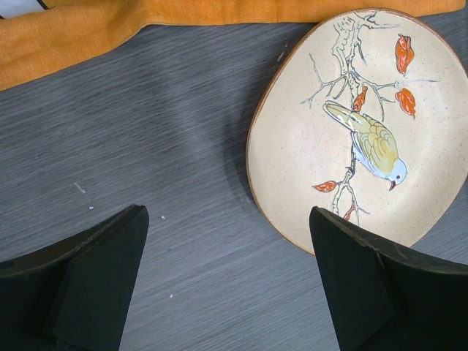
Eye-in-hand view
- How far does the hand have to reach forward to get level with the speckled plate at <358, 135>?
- 0.100 meters along the approach axis.
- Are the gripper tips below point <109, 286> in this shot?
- No.
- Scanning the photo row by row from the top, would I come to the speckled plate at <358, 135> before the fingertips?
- Yes.
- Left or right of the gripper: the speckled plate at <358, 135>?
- Easy: right.
